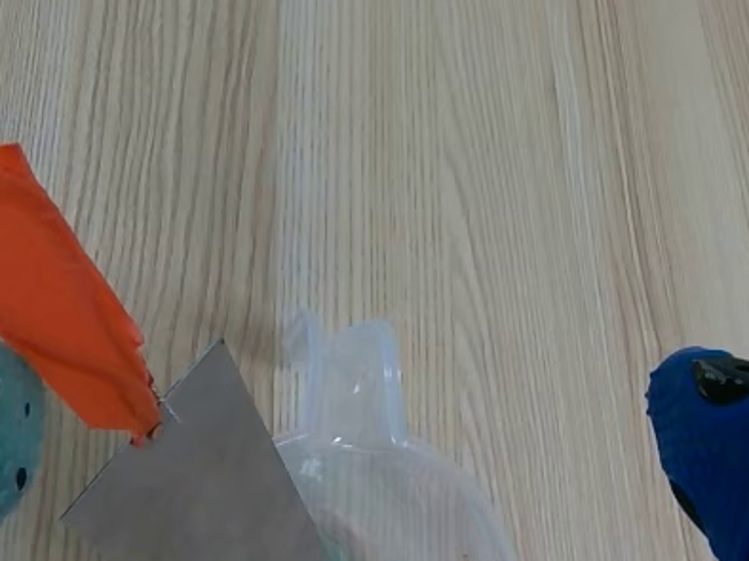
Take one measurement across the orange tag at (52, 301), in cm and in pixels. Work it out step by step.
Physical size ≈ 1.5 cm
Opposite edges: (0, 338), (98, 270)
Size in the image = √((98 - 0)² + (338 - 270)²) = 119 px
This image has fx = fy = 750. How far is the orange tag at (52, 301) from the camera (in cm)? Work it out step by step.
Distance from the camera = focal length × physical size / size in the image = 750 × 1.5 / 119 = 9.5 cm
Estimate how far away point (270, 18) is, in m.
0.329
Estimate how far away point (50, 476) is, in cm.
24.5
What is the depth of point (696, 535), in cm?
32.3
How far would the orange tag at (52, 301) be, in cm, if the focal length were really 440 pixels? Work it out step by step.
Distance from the camera = focal length × physical size / size in the image = 440 × 1.5 / 119 = 5.5 cm
